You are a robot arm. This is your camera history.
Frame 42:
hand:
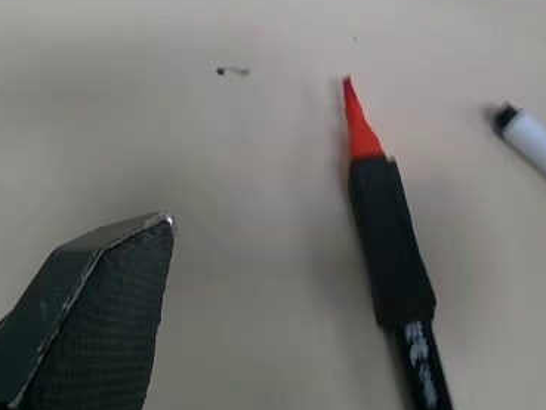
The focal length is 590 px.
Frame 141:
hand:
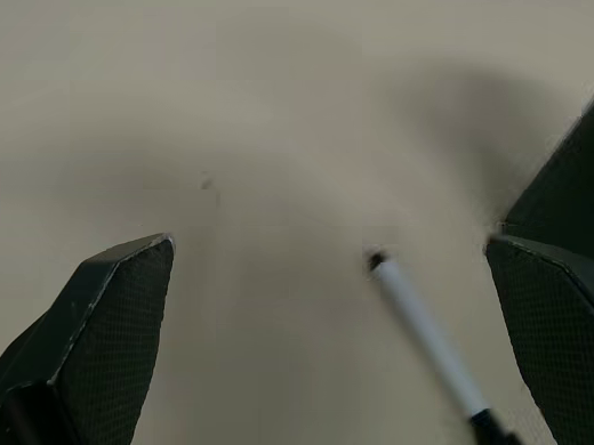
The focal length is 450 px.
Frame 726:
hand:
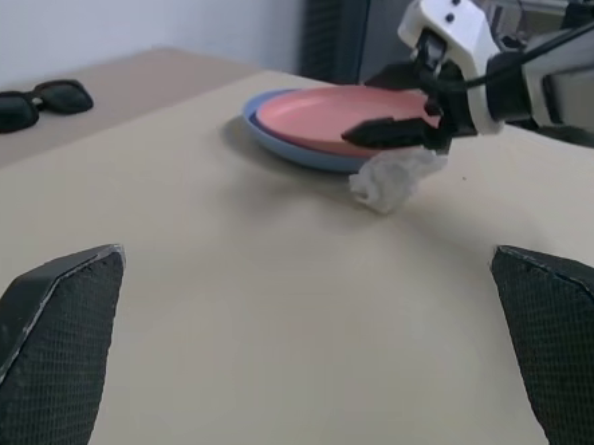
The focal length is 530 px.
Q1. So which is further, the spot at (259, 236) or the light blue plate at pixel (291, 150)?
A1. The light blue plate at pixel (291, 150).

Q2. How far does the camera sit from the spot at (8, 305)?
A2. 0.069m.

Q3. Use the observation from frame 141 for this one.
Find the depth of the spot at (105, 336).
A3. 0.067m.

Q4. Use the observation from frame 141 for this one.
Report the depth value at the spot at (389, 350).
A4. 0.170m.

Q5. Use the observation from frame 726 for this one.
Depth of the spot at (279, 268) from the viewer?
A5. 0.359m.

